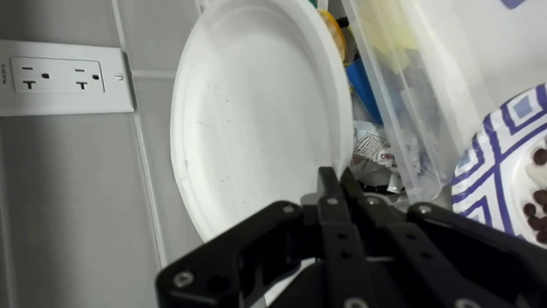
**Question:** How far does the spot at (237, 247) lie from the point of view of this shot?
**Answer:** 3.8in

**Question:** How far does the spot at (483, 292) lie from the point of view of this shot?
**Answer:** 2.9in

**Question:** How far does the spot at (238, 76) lie from the point of view of this shot?
**Answer:** 9.6in

